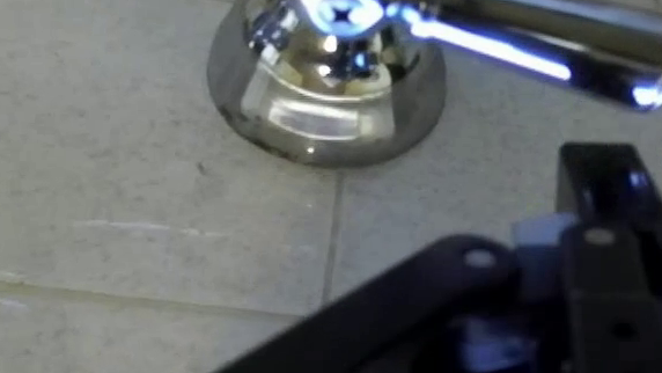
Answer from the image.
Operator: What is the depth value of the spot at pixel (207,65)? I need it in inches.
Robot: 10.0 inches
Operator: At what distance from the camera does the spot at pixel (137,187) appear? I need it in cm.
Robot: 22.7 centimeters
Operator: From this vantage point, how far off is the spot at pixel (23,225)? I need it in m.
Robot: 0.217 meters
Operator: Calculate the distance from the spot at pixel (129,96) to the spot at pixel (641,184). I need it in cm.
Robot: 15.3 centimeters
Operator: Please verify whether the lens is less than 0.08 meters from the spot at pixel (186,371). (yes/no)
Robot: no
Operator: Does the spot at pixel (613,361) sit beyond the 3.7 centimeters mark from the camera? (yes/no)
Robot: yes
